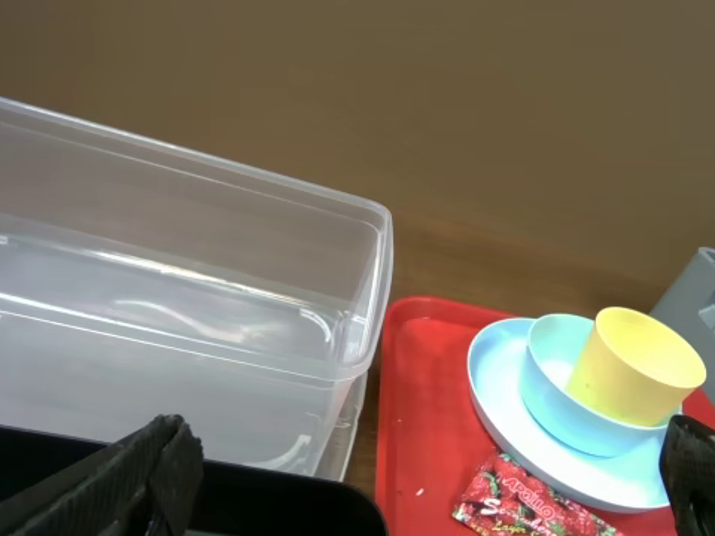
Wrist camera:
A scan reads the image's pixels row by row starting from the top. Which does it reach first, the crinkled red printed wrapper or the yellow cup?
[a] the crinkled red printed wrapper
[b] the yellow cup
b
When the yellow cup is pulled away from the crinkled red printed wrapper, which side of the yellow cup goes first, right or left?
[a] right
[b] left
a
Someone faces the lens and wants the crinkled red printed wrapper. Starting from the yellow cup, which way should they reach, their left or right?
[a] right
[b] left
a
